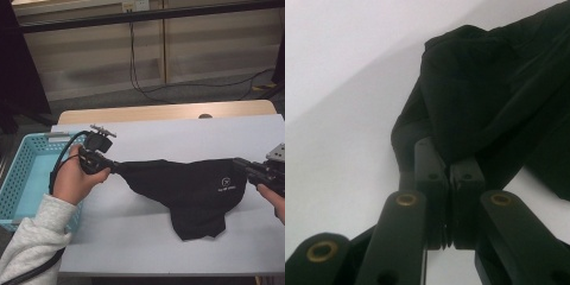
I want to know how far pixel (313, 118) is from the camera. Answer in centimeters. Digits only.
22.9

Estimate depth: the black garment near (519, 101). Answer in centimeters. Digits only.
13.8

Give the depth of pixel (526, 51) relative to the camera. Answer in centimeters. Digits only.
17.7

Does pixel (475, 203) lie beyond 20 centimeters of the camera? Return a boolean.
False

